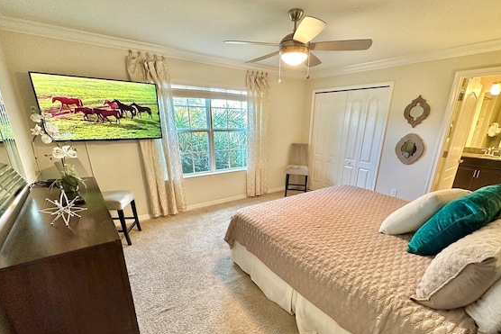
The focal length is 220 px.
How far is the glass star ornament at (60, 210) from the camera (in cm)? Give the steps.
Opposite edges: (38, 211), (87, 208)
Actual size: about 29.0 cm
Size in pixels = sqrt((87 - 38)^2 + (211 - 208)^2) = 49 px
Depth = focal length * actual size / size in pixels = 220 * 29.0 / 49 = 130.2 cm
